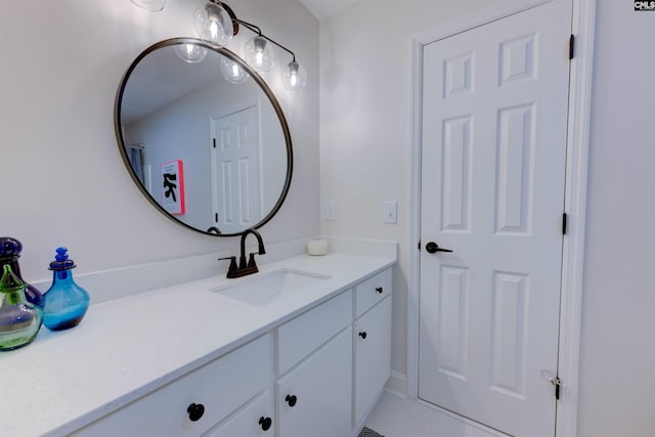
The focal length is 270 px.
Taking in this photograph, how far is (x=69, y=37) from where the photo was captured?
0.87 m

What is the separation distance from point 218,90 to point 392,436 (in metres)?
1.94

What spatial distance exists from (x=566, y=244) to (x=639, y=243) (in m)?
0.22

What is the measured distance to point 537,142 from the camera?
4.06 feet

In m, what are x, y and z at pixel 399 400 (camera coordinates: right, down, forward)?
(0.44, 1.10, 1.63)

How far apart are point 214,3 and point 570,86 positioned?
1549mm

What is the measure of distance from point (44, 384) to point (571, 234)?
1771 mm

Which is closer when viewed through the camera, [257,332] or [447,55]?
[257,332]

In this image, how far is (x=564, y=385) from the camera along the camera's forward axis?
1.23 metres

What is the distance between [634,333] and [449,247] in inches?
30.1

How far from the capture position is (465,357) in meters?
1.47

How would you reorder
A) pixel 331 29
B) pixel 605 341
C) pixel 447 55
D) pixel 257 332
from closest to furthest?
pixel 257 332, pixel 605 341, pixel 447 55, pixel 331 29

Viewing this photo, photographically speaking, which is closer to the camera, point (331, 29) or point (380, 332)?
point (380, 332)

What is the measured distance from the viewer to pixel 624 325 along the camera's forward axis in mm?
1119

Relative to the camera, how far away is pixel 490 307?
1.38 m

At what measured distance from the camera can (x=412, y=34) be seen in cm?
152

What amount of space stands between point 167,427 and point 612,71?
191cm

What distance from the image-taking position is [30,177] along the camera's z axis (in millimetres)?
822

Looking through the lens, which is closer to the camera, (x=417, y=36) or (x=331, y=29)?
(x=417, y=36)

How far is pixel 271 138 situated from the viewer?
1.59m

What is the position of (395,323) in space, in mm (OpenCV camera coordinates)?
(424, 657, 1681)

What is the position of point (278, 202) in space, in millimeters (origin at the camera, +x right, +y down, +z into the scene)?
(-294, -99, 1629)

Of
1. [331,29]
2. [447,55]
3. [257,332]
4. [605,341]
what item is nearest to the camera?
[257,332]
